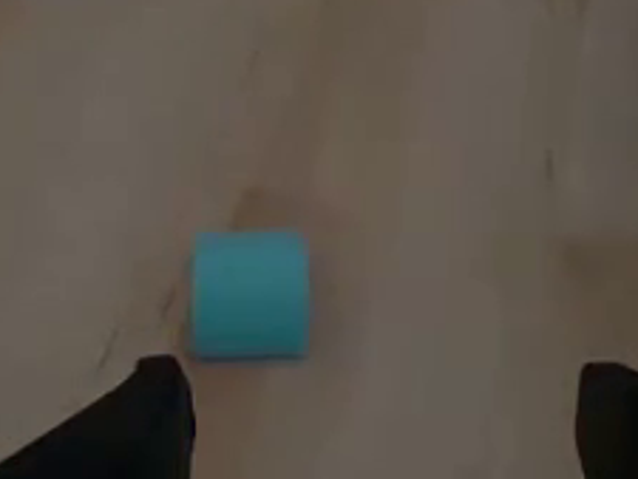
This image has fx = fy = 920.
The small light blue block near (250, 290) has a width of 31 millimeters.
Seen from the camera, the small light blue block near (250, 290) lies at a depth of 233 millimeters.
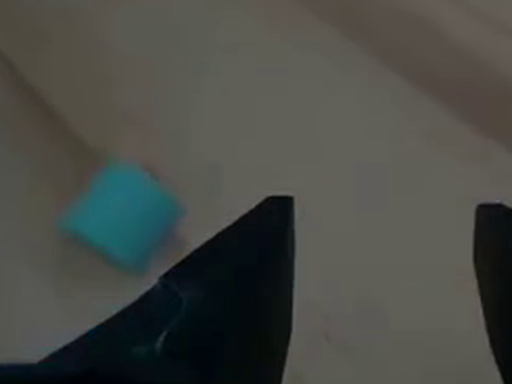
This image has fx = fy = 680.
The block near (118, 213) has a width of 36 millimeters.
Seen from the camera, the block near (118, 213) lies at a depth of 245 millimeters.
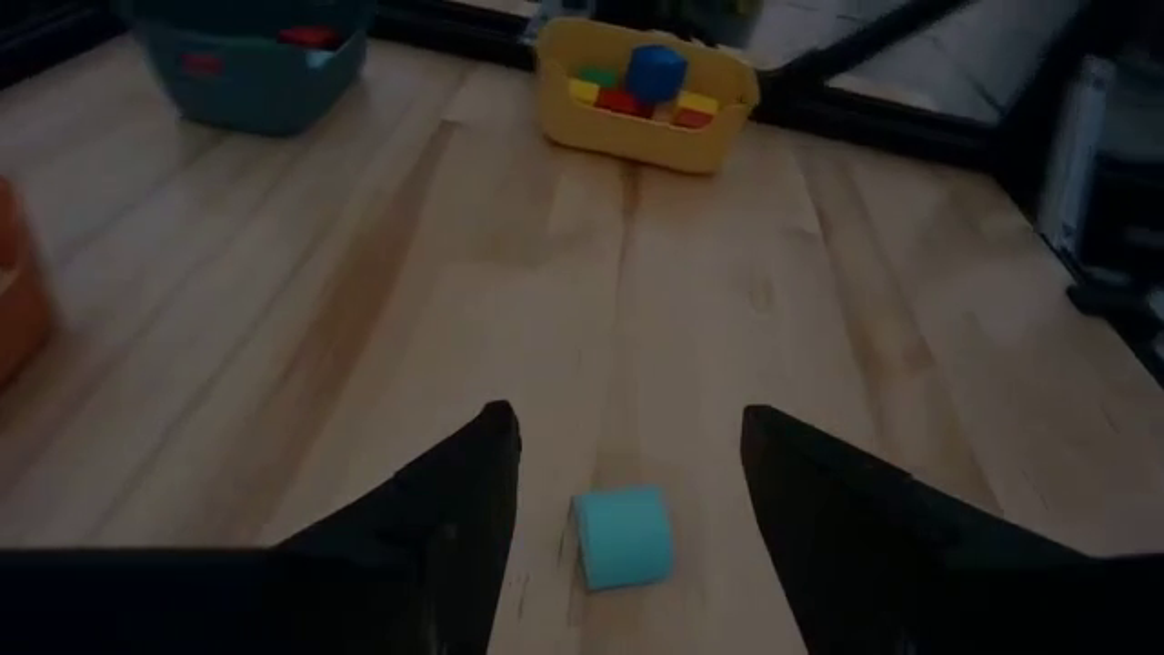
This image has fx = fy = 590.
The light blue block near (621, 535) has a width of 33 millimeters.
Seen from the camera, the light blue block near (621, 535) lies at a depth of 204 millimeters.
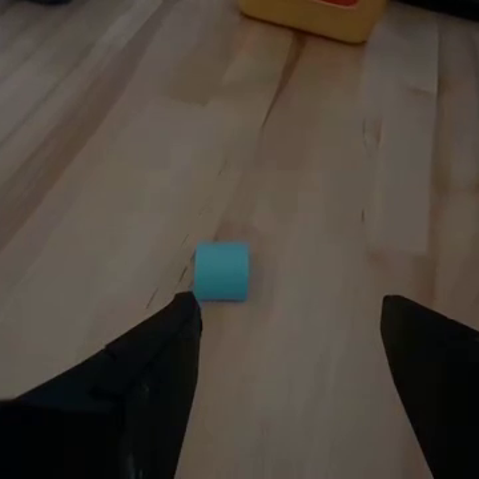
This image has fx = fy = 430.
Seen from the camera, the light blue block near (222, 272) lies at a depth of 234 millimeters.
